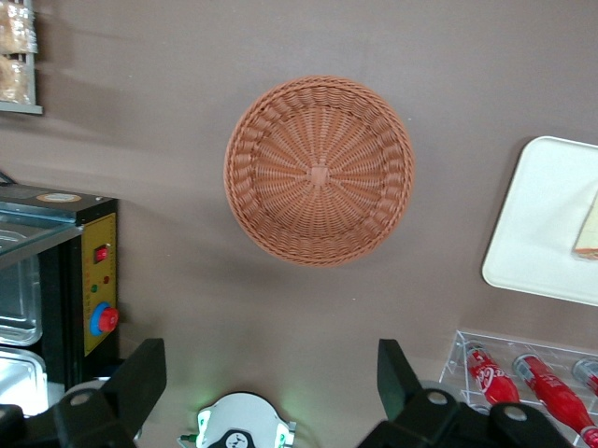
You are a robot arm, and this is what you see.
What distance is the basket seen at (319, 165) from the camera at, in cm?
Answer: 59.8
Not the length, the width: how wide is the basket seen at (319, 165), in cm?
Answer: 29.0
